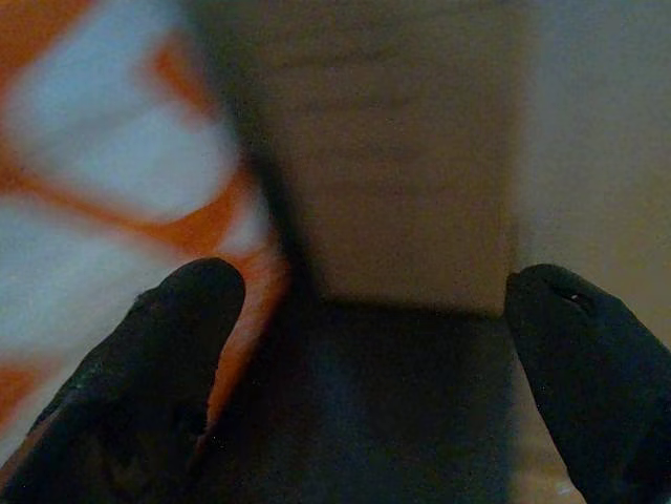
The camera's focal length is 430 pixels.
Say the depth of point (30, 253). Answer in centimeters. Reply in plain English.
It's about 19.1 cm away.

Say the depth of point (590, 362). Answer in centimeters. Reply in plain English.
It's about 7.0 cm away.

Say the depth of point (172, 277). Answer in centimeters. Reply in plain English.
It's about 8.3 cm away.

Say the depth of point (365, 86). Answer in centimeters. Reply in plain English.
It's about 32.1 cm away.

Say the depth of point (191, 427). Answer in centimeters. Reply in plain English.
It's about 7.5 cm away.

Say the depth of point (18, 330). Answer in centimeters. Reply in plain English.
It's about 19.3 cm away.

